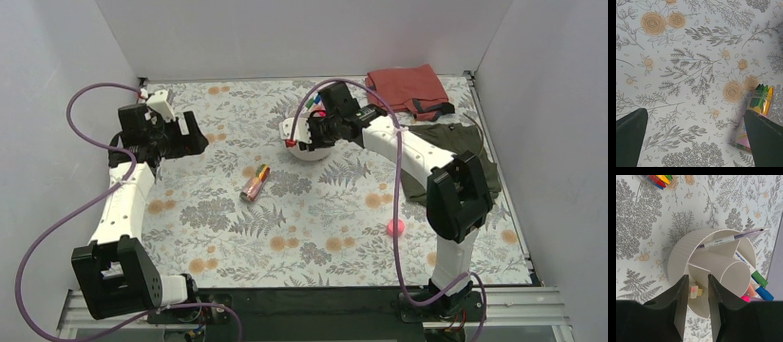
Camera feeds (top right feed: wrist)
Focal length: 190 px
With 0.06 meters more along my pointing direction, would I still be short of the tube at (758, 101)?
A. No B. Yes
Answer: B
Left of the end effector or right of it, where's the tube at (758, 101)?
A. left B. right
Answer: B
